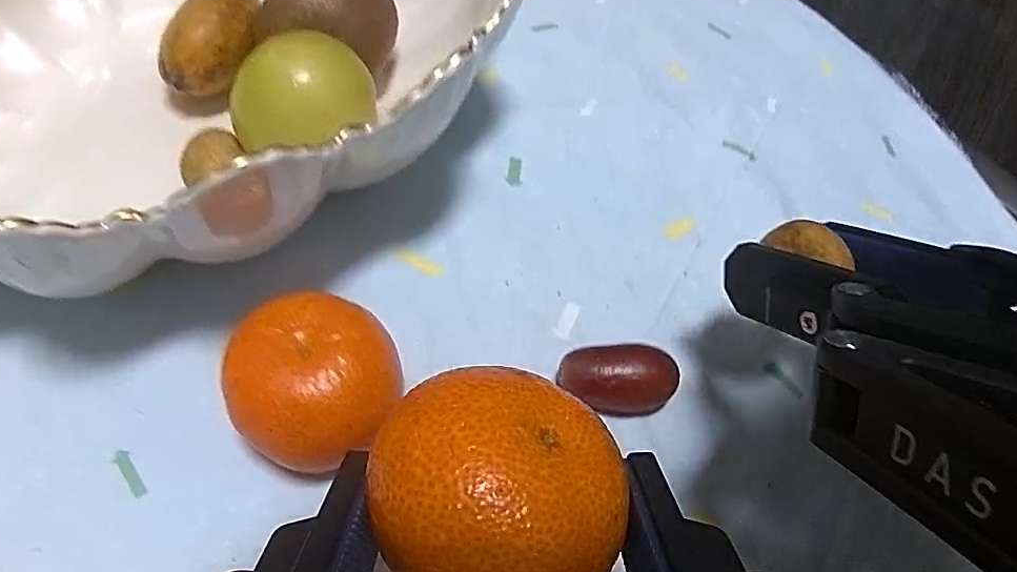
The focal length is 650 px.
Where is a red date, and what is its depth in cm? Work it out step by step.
Location: (617, 379)
Edges: (617, 344), (617, 416)
Apparent span = 416 − 344 = 72 px
Real span ≈ 2.0 cm
Depth = focal length × real span / apparent span = 650 × 2.0 / 72 = 18.1 cm
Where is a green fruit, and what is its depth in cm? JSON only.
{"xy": [302, 92], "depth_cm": 18.1}
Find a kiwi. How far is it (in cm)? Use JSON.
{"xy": [330, 11], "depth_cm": 20.8}
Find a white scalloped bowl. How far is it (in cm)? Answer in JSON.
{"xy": [13, 116], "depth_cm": 22.4}
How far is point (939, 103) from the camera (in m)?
0.378
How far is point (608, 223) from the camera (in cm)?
22.3
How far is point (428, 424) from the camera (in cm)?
9.9
